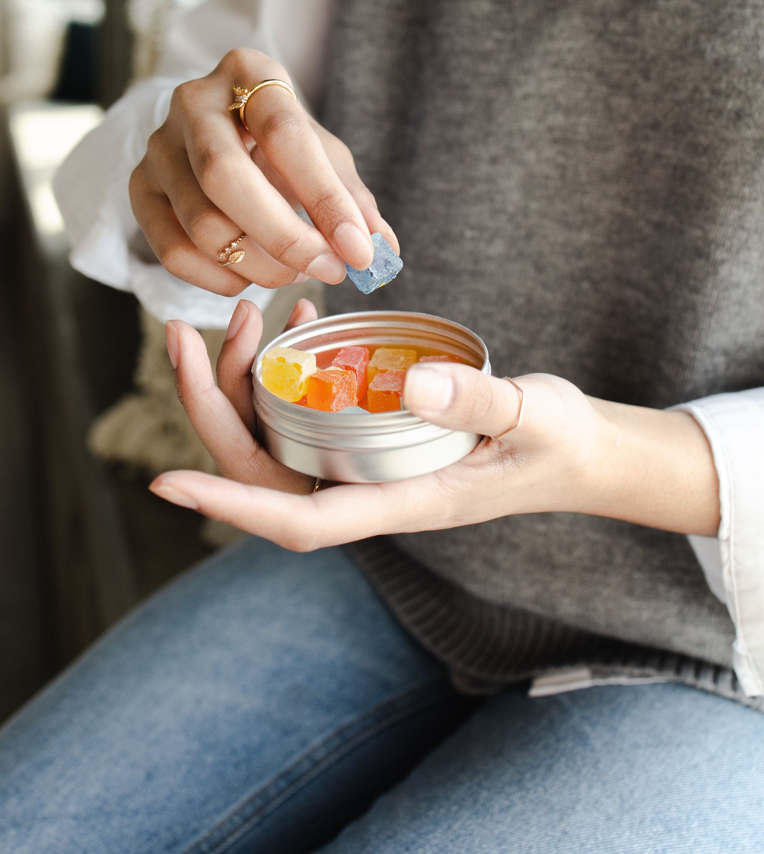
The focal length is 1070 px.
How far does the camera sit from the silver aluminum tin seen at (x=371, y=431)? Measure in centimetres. 32.8
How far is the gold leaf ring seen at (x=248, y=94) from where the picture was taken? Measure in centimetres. 38.6
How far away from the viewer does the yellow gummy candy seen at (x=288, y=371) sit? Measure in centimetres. 36.2
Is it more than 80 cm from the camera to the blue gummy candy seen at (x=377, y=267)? no
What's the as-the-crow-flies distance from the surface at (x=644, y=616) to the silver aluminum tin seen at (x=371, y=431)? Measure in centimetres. 21.4
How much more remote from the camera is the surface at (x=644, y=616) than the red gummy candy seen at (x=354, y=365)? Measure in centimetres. 10.6
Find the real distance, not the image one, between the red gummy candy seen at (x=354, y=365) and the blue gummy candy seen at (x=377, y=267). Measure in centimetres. 3.5
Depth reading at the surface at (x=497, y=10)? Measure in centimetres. 49.5
